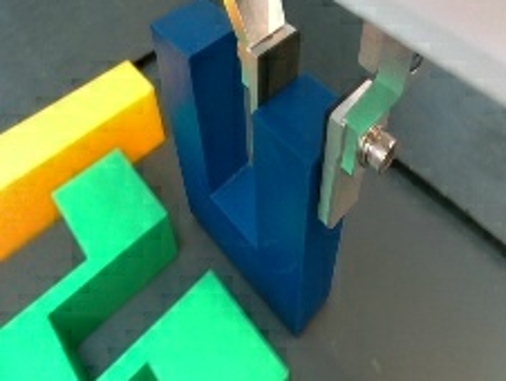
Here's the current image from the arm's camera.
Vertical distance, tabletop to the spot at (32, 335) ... 3.0 centimetres.
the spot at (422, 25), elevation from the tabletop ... 15.3 centimetres.
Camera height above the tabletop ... 18.7 centimetres.
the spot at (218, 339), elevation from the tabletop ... 3.0 centimetres.
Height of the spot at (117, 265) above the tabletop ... 2.5 centimetres.
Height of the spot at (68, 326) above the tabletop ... 1.5 centimetres.
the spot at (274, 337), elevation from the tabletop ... 0.0 centimetres.
